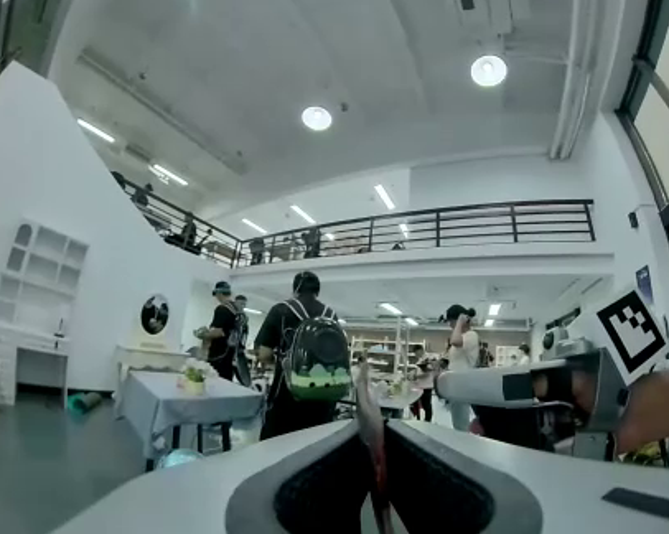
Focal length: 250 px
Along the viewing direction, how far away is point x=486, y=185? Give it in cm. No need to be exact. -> 457 centimetres
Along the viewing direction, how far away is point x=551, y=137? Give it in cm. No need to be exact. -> 394 centimetres
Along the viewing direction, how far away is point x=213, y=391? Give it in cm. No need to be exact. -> 149 centimetres
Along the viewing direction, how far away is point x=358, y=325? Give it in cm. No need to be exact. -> 722 centimetres
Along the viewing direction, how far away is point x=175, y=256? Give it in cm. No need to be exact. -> 426 centimetres
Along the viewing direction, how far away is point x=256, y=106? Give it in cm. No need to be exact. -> 549 centimetres
